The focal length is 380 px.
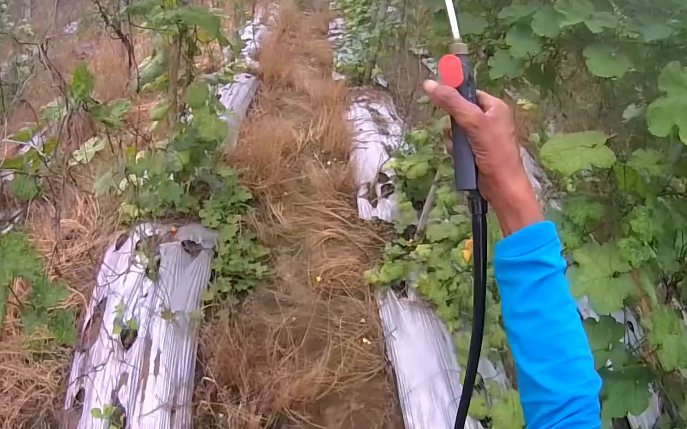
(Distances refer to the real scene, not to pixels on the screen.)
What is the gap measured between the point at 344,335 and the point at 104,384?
1.104 meters

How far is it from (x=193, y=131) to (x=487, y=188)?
164.4 centimetres

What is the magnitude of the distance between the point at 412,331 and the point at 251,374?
79.9 cm

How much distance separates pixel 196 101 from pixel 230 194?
0.714 metres

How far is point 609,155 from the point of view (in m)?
0.836

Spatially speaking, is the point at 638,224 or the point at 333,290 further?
the point at 333,290

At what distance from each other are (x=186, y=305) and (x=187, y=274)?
0.203 metres

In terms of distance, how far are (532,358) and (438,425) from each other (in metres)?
1.264

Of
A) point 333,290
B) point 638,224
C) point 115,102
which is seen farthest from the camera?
point 333,290

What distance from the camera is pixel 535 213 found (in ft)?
1.050

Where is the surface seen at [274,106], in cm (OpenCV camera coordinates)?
(-62.1, -100.5, 330.4)

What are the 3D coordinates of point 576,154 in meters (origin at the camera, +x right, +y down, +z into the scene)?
(0.647, -0.196, 0.899)

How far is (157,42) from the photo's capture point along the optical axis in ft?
4.656

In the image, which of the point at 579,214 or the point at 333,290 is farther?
the point at 333,290

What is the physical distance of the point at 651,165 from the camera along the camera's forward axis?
67.0 centimetres

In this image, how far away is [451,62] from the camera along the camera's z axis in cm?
32.5

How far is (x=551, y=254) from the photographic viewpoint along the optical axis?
12.11 inches

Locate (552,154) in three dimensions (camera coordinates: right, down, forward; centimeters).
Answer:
(60.7, -20.0, 97.3)

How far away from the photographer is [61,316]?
54.2 cm

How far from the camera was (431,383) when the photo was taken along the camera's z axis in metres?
1.463

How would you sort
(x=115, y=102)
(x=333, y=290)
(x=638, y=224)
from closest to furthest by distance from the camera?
1. (x=638, y=224)
2. (x=115, y=102)
3. (x=333, y=290)

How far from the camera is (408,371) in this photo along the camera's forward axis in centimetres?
156.3
